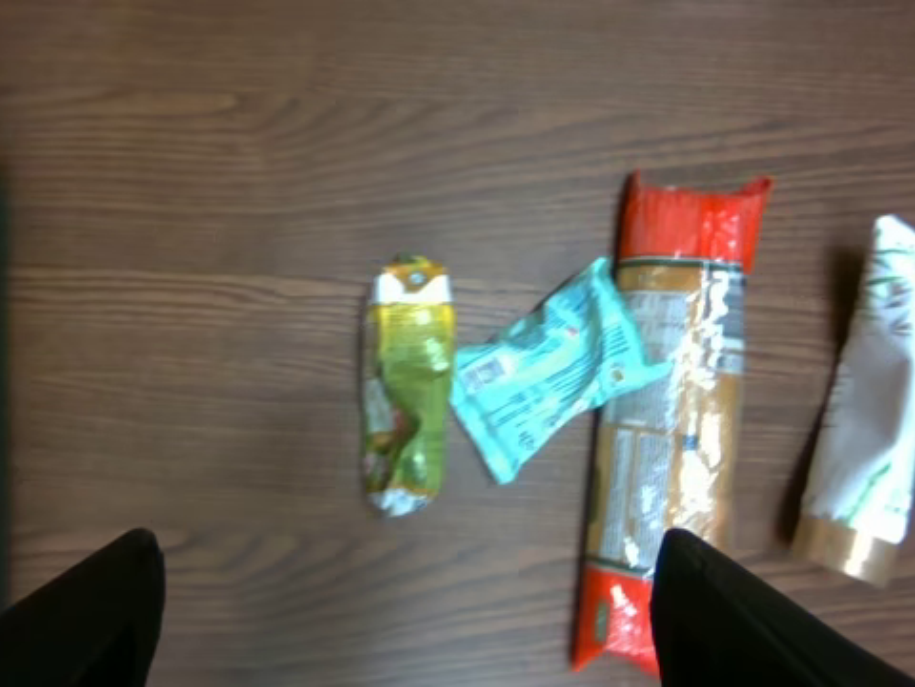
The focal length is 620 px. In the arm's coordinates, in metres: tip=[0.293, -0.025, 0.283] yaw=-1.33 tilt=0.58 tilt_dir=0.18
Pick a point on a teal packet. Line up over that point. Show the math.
Teal packet: pixel (563, 361)
Spot straight below the gripper: (378, 458)
Gap right in the image: about 0.108 m
Gap up in the image: about 0.058 m
Image right, in the arm's axes = (cos(yaw), sin(yaw)) = (cos(-1.33), sin(-1.33)) = (0.238, -0.971)
Image up, in the arm's axes = (-sin(yaw), cos(yaw)) = (0.971, 0.238)
Move = gap right * image right + gap up * image up = 0.108 * (0.238, -0.971) + 0.058 * (0.971, 0.238) = (0.082, -0.091) m
Goal = tip + move = (0.293, -0.025) + (0.082, -0.091) = (0.375, -0.116) m
Length of the move = sqrt(0.082^2 + (-0.091)^2) = 0.122 m
Lined up before moving (within 0.02 m)? 0.122 >= 0.02, so no
